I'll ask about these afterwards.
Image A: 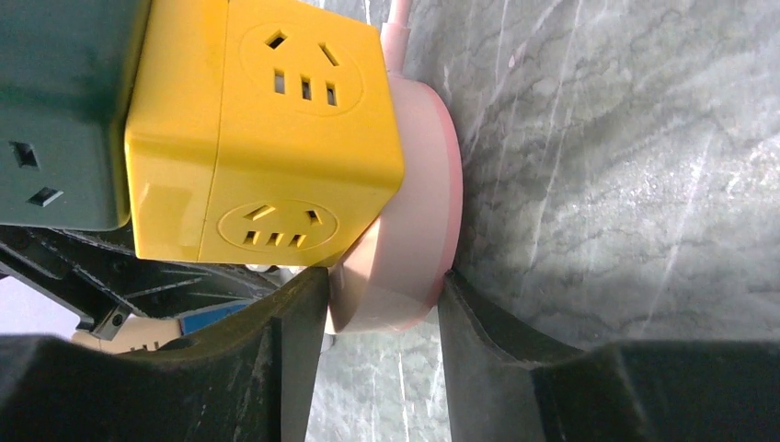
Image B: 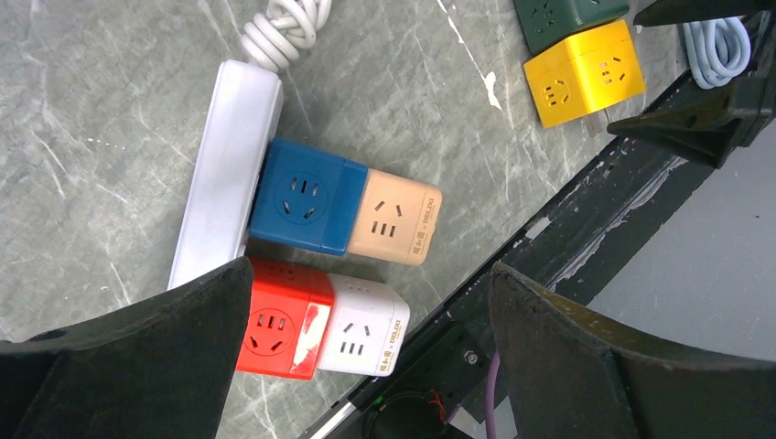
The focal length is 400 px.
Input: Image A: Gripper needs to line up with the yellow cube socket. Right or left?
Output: left
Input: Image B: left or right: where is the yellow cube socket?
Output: right
